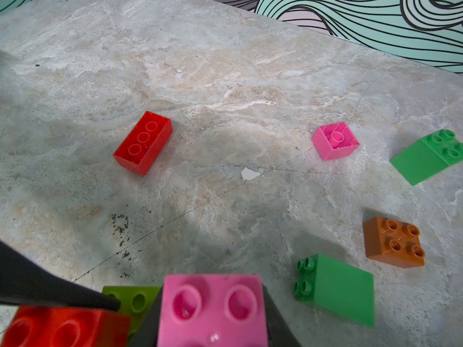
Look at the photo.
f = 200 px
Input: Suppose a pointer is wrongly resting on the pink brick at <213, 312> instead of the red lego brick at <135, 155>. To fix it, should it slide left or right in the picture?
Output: left
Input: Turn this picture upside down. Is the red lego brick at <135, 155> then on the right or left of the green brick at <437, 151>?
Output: right
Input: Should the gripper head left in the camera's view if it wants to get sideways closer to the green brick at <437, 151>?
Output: no
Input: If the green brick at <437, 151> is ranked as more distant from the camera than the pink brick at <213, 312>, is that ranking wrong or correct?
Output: correct
